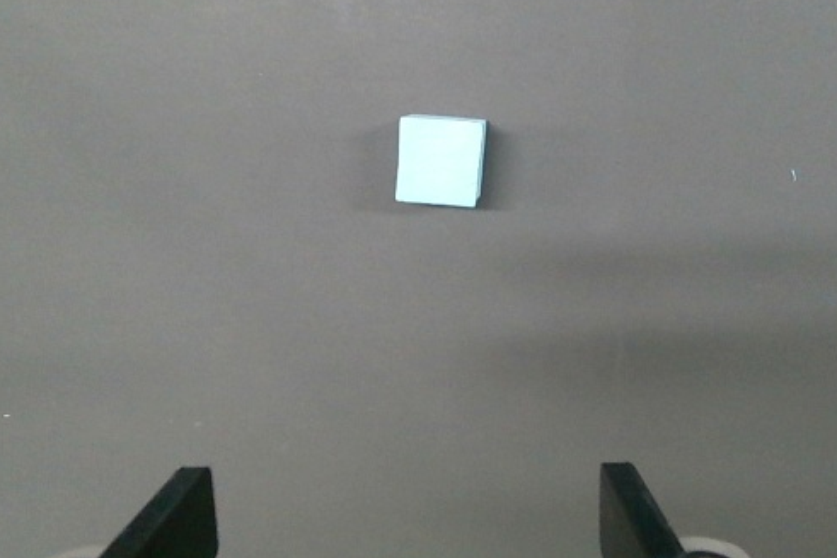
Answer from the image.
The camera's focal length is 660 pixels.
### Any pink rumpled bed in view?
No

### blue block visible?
Yes

